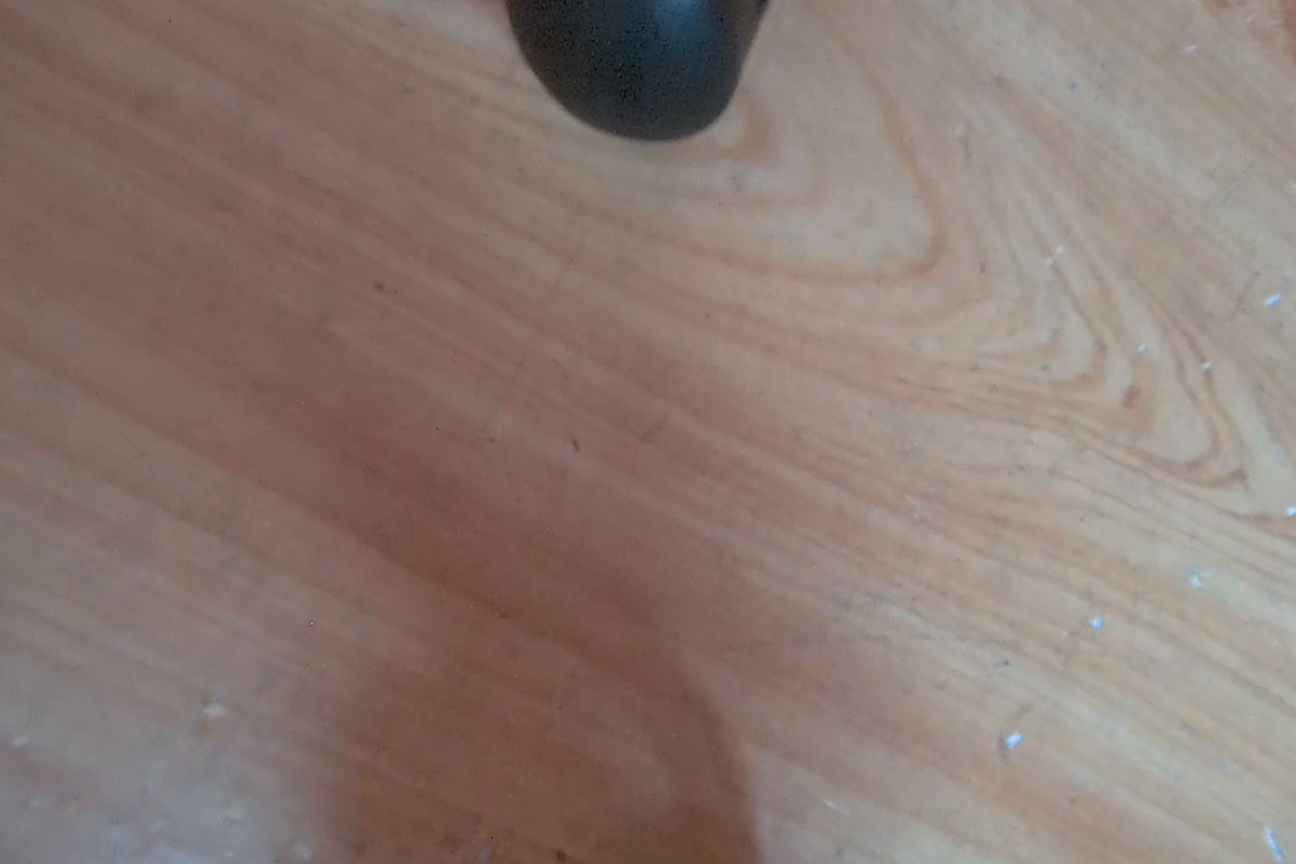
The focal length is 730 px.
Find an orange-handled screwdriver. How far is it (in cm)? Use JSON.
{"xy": [629, 23], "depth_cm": 7.6}
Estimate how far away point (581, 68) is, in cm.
8.2
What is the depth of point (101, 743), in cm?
8.1
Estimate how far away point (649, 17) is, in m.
0.08
